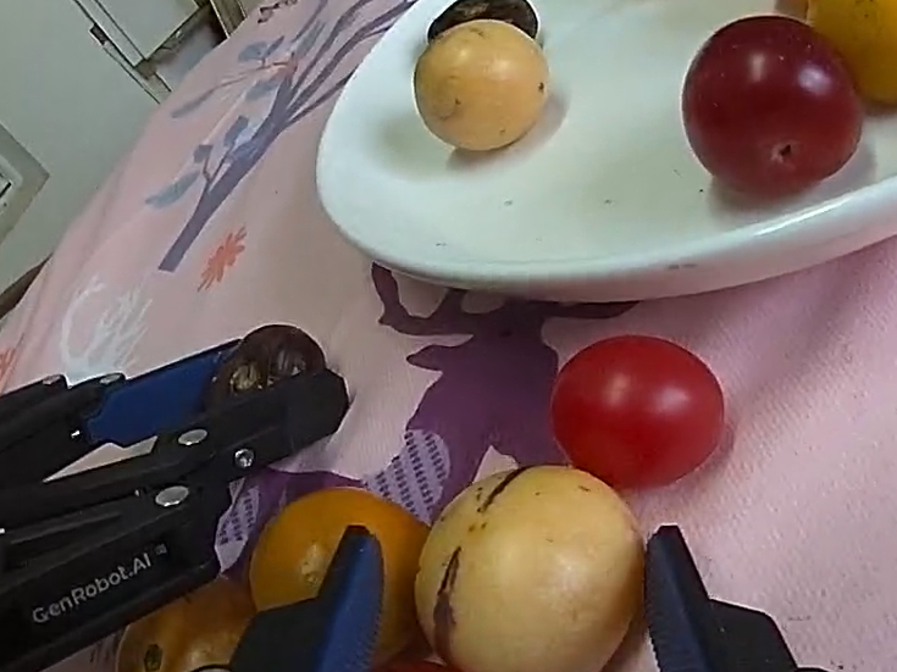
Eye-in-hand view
Is a small leftward camera yaw a good way to centre the white plate near 603,205? Answer: no
Splitting the image down the middle, would the left piece hold more or less of the white plate near 603,205 than the right piece? Answer: less
If the photo were flipped vertically, which side would the tomato near 636,409 be on, right or left? Answer: right
